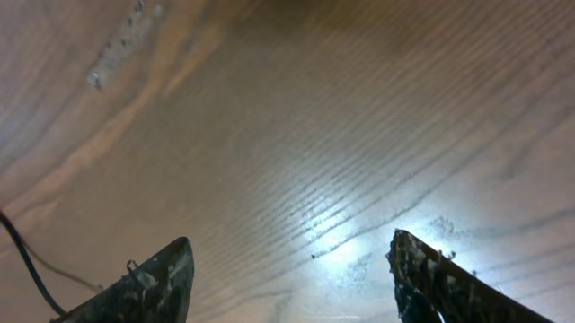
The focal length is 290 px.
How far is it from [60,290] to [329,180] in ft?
0.971

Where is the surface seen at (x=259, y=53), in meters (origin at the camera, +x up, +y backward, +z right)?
(0.069, -0.187, -0.016)

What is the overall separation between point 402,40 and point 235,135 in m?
0.122

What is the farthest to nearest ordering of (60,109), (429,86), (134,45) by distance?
(60,109) > (134,45) > (429,86)

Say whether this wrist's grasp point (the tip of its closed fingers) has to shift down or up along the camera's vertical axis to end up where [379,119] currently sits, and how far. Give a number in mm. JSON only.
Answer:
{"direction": "up", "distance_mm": 60}

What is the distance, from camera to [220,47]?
0.190m

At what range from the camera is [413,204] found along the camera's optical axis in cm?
19.6

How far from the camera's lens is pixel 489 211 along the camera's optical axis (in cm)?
18.9

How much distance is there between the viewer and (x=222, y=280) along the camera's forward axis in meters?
0.248

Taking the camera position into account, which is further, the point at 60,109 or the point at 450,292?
the point at 60,109

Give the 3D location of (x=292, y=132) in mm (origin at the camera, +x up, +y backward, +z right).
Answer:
(19, -198, 5)

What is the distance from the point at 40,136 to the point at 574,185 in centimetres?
38.4

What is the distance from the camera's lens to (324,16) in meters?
0.173

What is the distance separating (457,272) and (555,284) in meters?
0.200

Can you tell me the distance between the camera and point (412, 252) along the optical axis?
0.258ft

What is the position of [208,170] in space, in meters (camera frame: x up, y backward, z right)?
(-0.007, -0.219, -0.057)

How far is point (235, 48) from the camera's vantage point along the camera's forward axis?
189mm

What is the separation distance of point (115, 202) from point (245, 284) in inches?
5.12

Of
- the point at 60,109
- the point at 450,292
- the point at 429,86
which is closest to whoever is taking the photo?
the point at 450,292

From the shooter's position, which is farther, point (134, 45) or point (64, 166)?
point (64, 166)

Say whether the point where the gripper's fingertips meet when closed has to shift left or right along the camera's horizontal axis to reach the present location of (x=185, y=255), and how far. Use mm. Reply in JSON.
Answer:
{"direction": "left", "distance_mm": 30}

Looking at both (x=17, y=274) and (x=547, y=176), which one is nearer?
(x=547, y=176)

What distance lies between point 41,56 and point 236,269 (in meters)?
0.223

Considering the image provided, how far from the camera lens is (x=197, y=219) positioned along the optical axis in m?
0.234

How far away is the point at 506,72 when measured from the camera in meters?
0.164

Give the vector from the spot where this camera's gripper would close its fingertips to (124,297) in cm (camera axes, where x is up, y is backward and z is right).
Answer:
(0.6, 3.4, -3.3)

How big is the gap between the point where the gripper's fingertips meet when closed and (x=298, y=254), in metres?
0.136
